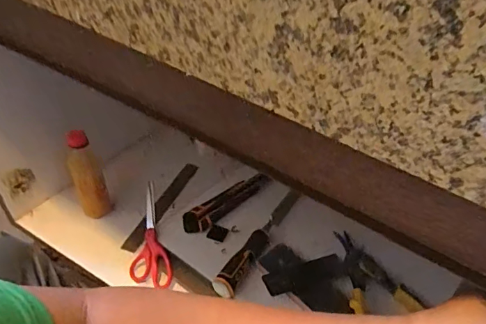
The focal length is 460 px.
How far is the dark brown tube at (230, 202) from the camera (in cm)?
82.4
